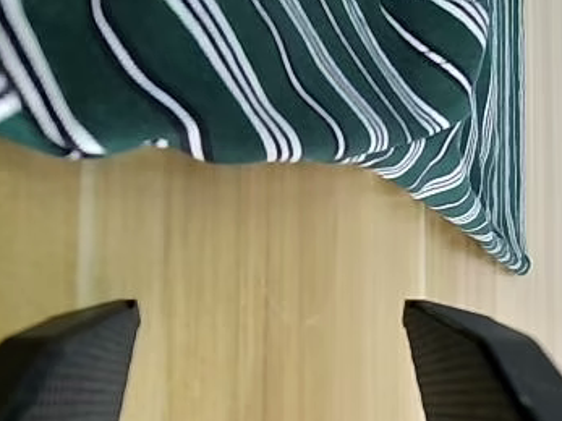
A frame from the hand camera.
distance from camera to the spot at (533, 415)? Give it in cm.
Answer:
6.2
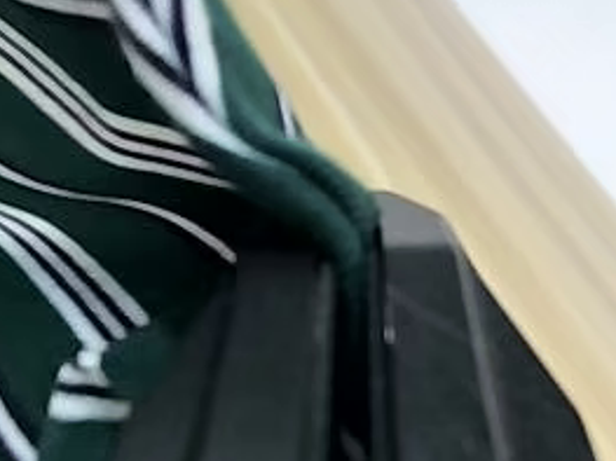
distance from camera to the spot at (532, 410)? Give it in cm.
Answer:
6.3
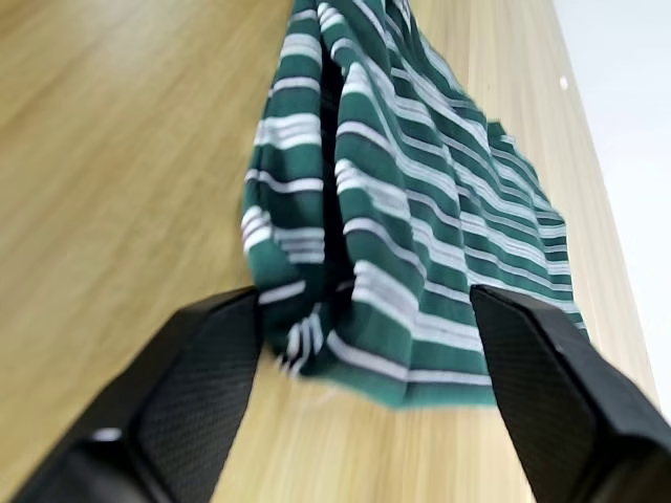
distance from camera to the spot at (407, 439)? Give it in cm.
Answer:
14.4
